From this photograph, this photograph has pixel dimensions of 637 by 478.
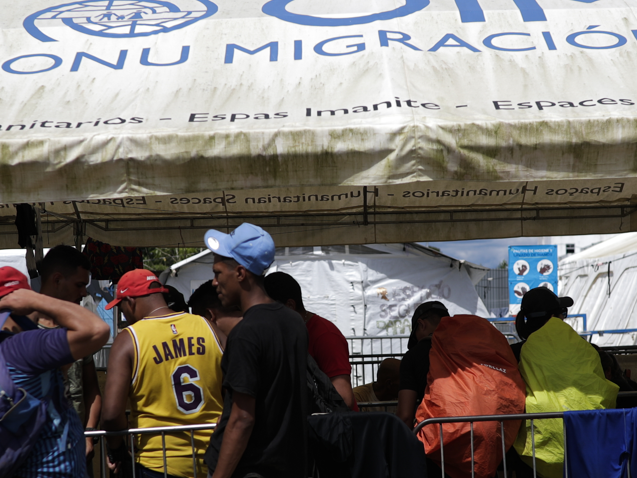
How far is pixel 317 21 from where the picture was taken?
6.16 meters

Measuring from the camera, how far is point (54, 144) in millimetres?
4864

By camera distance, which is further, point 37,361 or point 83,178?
point 83,178

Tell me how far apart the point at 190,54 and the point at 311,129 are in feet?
4.24

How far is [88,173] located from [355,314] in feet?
59.3

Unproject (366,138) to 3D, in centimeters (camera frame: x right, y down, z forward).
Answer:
(24, -49, 482)

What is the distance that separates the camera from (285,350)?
408 cm

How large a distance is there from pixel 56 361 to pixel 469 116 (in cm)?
234

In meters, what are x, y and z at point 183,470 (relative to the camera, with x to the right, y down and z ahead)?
(-0.62, 1.06, 4.46)

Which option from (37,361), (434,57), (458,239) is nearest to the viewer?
(37,361)

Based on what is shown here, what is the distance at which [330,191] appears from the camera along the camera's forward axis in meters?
8.03

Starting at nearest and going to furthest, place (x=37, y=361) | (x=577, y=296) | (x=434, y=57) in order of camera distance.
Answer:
(x=37, y=361), (x=434, y=57), (x=577, y=296)

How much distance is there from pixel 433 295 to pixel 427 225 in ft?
43.8

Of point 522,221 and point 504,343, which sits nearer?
point 504,343

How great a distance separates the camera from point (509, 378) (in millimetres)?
5120

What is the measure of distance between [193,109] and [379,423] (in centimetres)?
188

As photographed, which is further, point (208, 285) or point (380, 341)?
point (380, 341)

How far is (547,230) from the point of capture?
9.27 metres

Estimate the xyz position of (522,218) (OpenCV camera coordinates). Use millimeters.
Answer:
(1915, -188, 9127)

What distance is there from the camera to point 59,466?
156 inches

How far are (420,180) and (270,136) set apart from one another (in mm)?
764

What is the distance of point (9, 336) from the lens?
3.96 meters

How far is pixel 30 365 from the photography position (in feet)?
12.8
